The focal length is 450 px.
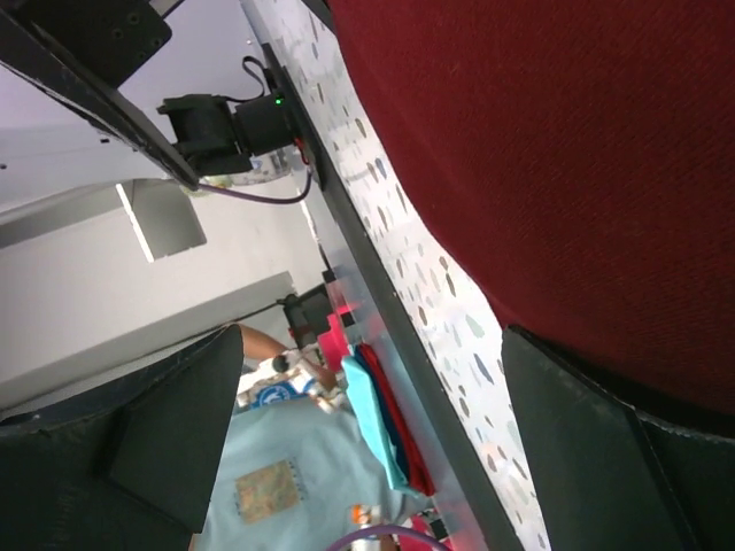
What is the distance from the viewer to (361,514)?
0.98m

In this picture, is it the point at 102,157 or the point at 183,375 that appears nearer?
the point at 183,375

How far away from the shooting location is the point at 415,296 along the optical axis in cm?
33.0

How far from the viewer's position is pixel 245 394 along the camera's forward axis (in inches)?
44.19

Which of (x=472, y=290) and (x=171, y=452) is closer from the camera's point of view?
(x=171, y=452)

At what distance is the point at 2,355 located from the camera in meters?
2.34

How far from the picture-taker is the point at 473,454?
0.35 metres

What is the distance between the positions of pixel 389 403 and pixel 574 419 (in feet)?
2.06

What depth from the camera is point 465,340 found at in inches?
9.89

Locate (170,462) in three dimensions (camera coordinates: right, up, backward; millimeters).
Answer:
(-45, -39, -98)

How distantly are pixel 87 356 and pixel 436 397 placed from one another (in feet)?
8.52

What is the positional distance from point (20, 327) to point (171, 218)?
1934mm

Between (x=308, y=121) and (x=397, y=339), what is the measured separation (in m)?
0.26

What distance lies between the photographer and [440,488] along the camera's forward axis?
607 mm

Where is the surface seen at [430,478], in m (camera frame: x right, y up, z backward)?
(0.081, -0.297, -0.682)

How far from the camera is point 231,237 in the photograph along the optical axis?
2506mm

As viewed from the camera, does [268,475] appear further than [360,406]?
Yes

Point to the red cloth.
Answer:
[551,149]
